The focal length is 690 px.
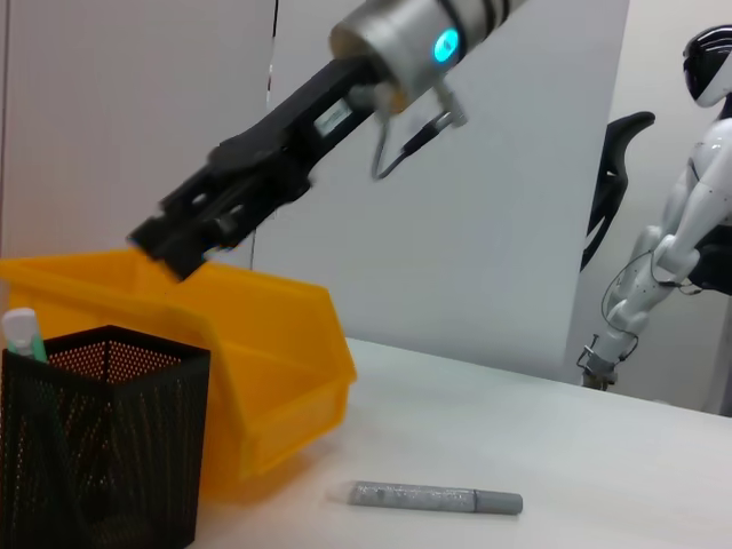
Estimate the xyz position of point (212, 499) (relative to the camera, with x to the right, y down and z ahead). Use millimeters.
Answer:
(-91, 139, 438)

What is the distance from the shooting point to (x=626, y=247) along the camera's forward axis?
7.822 ft

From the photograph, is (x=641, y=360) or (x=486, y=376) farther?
(x=641, y=360)

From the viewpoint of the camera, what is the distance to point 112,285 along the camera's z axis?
564 millimetres

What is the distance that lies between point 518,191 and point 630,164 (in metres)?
1.715

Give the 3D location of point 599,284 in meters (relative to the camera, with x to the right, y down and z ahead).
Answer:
(0.837, 0.023, 2.425)

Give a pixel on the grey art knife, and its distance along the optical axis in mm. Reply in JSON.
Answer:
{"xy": [435, 499], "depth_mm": 454}

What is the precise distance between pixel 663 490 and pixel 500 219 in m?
0.367

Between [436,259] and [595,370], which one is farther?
[595,370]

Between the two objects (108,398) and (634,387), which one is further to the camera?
(634,387)

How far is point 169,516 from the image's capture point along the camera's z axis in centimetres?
36.4

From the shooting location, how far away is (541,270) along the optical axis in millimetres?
809

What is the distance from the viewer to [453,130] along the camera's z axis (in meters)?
0.811

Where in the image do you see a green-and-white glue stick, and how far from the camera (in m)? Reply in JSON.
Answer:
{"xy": [23, 332], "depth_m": 0.338}

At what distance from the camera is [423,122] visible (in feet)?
2.693

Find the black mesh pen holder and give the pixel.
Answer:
(103, 436)

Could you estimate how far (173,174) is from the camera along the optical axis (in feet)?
2.316

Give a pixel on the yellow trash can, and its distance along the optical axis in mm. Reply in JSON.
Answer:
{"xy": [275, 366], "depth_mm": 534}

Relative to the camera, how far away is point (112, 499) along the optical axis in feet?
1.056

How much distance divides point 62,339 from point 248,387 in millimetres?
192

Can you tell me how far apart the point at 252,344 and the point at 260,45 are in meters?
0.436
